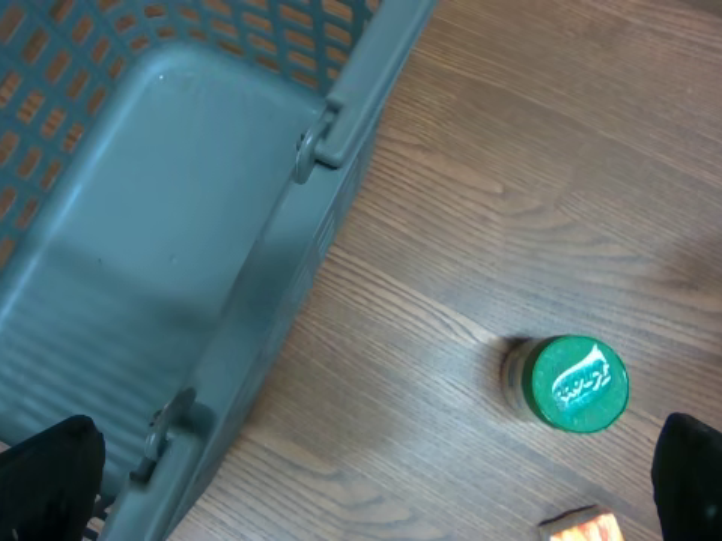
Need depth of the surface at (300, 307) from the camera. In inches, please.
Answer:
16.7 inches
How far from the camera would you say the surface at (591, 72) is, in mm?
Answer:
458 millimeters
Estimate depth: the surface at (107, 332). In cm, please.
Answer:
41.3 centimeters
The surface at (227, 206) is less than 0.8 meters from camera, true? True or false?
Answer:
true
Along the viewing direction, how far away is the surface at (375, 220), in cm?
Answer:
43.6 centimeters
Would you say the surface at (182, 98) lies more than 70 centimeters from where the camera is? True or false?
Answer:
false
